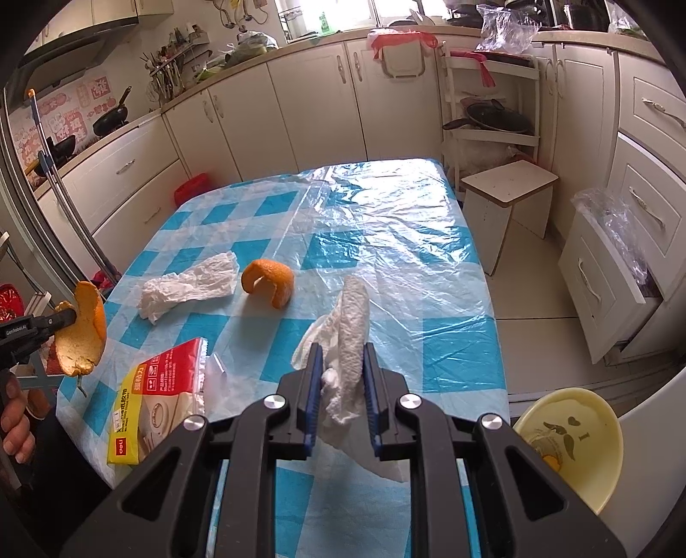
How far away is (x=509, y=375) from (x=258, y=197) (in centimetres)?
65.4

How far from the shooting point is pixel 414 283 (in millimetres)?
207

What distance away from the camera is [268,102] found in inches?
39.61

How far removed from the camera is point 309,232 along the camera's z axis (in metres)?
0.29

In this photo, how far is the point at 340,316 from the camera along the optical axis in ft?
0.42

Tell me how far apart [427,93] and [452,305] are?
1110mm

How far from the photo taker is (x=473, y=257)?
212mm

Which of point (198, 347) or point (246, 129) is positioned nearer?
point (198, 347)

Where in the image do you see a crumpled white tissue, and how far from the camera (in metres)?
(350, 343), 0.112 metres

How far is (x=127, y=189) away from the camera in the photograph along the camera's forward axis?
94.7 cm

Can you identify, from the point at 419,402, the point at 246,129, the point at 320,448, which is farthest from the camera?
the point at 246,129

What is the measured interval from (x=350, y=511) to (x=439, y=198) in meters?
0.31

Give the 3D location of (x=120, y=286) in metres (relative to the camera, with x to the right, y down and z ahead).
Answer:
(-0.359, -0.003, 0.313)

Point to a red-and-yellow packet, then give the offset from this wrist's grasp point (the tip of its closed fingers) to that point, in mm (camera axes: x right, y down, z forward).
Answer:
(158, 399), offset (-141, 48, 21)

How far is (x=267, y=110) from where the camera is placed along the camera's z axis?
1.04 meters

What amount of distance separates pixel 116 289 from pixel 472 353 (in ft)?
1.57

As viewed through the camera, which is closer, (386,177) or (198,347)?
(198,347)

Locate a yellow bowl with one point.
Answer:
(575, 437)

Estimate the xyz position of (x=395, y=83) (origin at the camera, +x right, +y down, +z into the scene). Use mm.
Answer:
(224, -864, 857)

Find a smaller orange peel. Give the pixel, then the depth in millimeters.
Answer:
[272,277], 200 millimeters

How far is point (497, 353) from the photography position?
14.8cm
